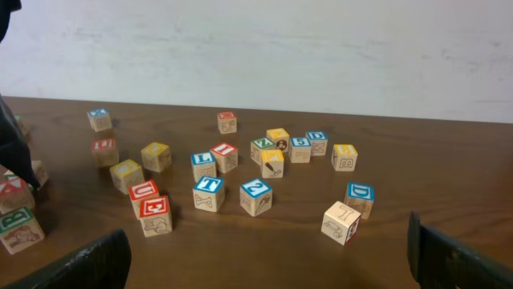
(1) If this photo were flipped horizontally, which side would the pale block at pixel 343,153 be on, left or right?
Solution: Left
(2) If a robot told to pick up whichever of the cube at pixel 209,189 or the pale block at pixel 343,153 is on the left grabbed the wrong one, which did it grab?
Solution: The pale block
